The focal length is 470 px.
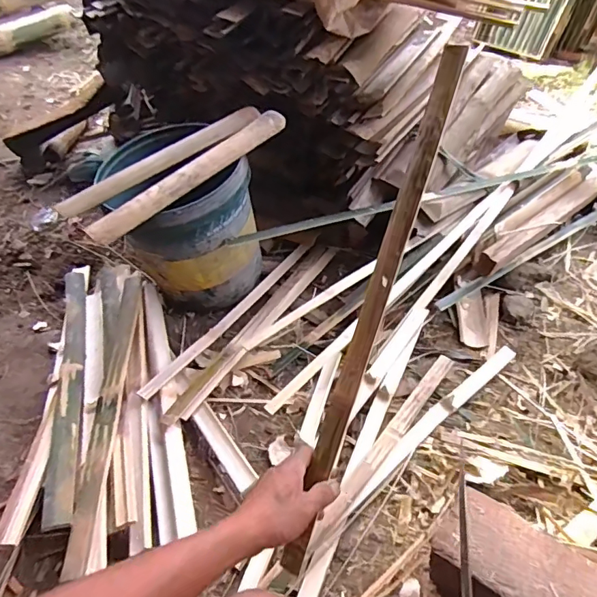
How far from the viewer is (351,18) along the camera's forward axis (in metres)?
1.080

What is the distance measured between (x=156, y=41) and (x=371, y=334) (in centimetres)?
113.8

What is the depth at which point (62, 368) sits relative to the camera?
0.928 meters

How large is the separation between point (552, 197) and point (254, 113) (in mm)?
816

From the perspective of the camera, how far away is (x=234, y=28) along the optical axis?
107.4cm

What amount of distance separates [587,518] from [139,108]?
63.31 inches

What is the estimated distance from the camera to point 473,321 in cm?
106.6

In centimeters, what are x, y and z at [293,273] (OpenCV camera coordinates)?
(-1.3, -6.2, 118.4)

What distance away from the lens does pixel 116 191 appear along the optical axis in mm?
919

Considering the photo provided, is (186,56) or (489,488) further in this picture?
(186,56)

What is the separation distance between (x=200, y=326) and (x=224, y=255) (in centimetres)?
19.5

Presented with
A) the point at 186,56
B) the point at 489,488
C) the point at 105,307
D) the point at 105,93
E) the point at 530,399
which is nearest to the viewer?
the point at 489,488

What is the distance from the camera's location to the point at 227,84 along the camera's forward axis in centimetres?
120.3

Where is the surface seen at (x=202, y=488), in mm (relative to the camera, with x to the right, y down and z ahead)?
(-165, 329, 818)

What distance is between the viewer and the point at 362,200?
1.137 m

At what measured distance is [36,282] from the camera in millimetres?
1208

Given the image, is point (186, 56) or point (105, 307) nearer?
point (105, 307)

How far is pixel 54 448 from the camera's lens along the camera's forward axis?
0.801 meters

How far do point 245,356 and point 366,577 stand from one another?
18.34 inches

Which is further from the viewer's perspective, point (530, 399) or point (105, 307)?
point (105, 307)

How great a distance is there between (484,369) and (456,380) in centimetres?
6.1

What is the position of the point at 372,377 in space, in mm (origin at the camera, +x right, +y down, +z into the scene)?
(143, 152, 916)

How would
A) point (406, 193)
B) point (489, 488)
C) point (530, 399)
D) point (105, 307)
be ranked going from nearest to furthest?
point (406, 193), point (489, 488), point (530, 399), point (105, 307)
